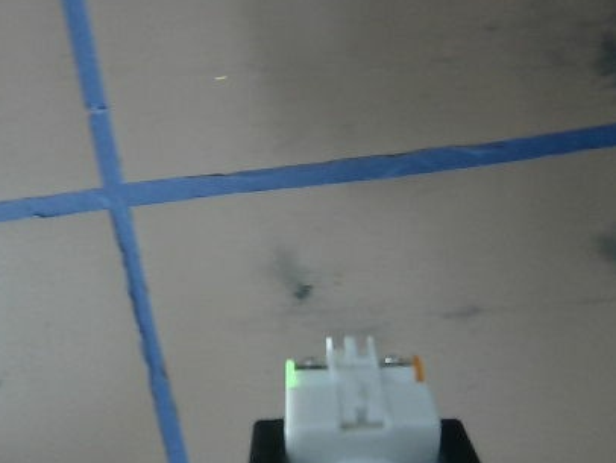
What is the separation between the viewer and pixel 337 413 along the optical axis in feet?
0.472

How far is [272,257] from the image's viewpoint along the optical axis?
326mm

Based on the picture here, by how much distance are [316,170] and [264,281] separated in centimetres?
5.9

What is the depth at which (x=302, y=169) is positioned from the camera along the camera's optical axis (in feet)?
1.018

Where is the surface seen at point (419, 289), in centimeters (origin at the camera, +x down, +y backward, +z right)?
(2.7, -32.8, 5.2)

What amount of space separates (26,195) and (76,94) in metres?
0.055

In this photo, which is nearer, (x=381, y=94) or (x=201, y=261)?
(x=381, y=94)

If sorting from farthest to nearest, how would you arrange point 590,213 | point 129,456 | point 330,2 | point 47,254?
point 129,456, point 47,254, point 590,213, point 330,2

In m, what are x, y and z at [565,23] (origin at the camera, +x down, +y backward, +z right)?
(-0.085, -0.283, 0.105)

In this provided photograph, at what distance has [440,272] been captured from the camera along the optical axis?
0.324 metres

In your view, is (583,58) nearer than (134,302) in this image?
Yes

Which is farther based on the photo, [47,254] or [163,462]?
[163,462]

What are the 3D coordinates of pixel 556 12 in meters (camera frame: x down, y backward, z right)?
(-0.089, -0.281, 0.100)

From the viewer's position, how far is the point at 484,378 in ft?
1.122

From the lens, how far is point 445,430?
0.491 feet

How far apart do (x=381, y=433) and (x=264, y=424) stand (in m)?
0.028

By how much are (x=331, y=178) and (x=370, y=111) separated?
3.4 cm

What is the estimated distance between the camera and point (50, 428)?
0.368 meters

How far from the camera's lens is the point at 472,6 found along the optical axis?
283mm

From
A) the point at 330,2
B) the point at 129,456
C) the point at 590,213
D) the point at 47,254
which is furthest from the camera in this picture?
the point at 129,456

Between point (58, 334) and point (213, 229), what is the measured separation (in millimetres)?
98

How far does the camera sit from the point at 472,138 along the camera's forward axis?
0.301 meters

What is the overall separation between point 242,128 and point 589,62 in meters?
0.148
